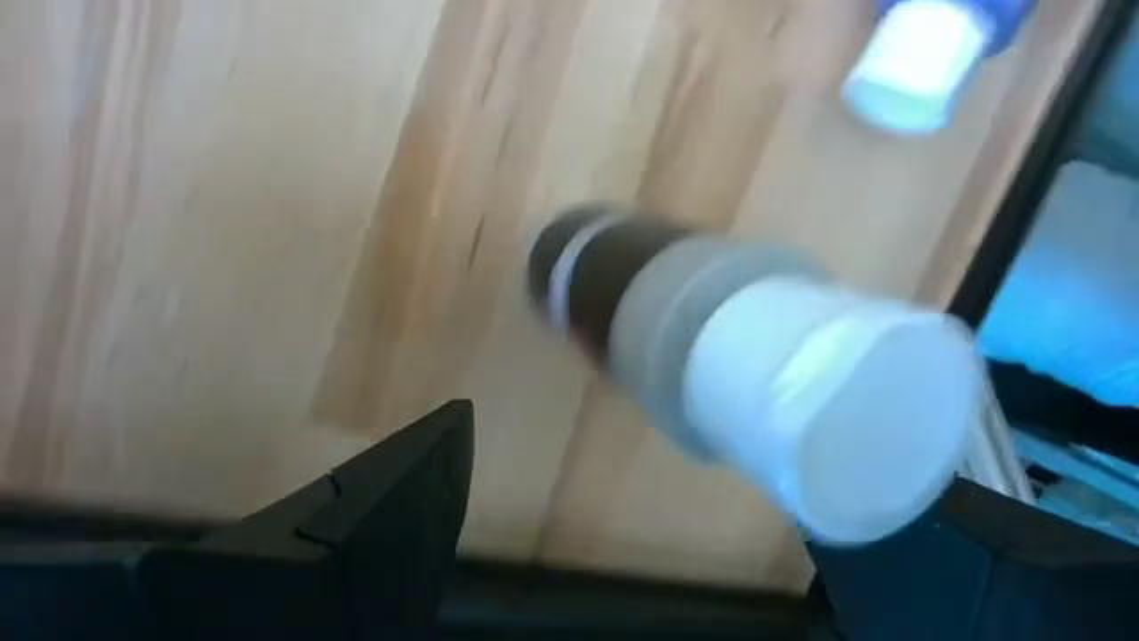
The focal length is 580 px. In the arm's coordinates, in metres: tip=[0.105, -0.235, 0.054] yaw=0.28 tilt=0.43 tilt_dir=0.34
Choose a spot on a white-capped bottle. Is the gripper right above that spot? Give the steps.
White-capped bottle: pixel (748, 385)
Going straight down, the gripper lands at: (535, 344)
Gap right in the image ~ -0.008 m (measured in the arm's xy plane; from this camera angle, the point appears right of the landing spot)
Gap up in the image ~ 0.026 m (measured in the arm's xy plane; from this camera angle, the point appears below the landing spot)
Image right, in the arm's axes = (cos(yaw), sin(yaw)) = (cos(0.28), sin(0.28)) = (0.961, 0.276)
Image up, in the arm's axes = (-sin(yaw), cos(yaw)) = (-0.276, 0.961)
Move = gap right * image right + gap up * image up = -0.008 * (0.961, 0.276) + 0.026 * (-0.276, 0.961) = (-0.015, 0.023) m
New position = tip + move = (0.105, -0.235) + (-0.015, 0.023) = (0.090, -0.212) m
Distance to move = sqrt((-0.015)**2 + 0.023**2) = 0.027 m
Lined up (within 0.02 m)? 0.027 >= 0.02, so no
